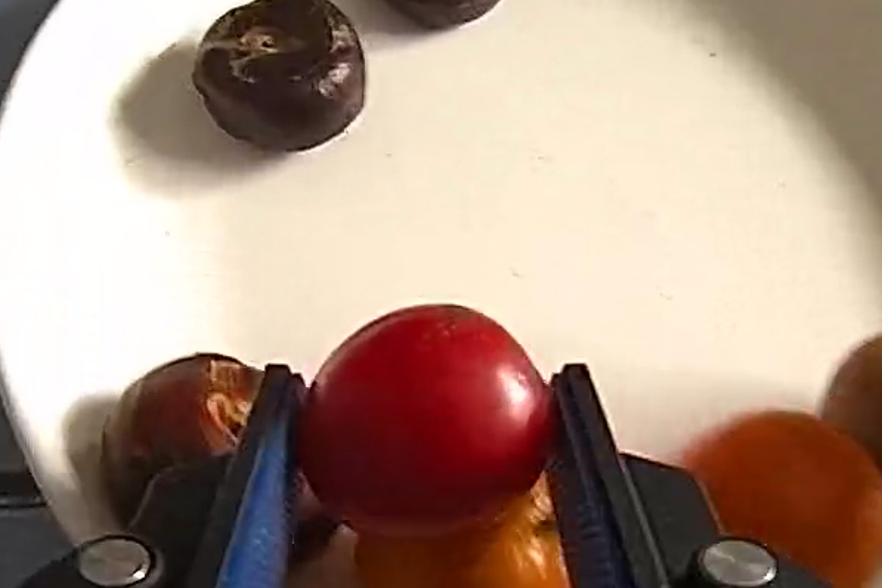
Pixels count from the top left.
the red tomato at pixel (423,426) width:
0.032m
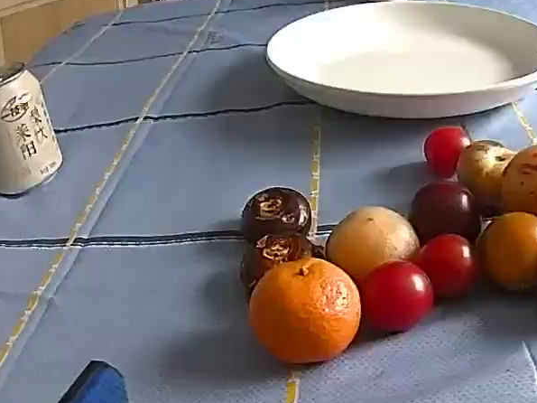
the mandarin at pixel (301,304) width:
0.047m
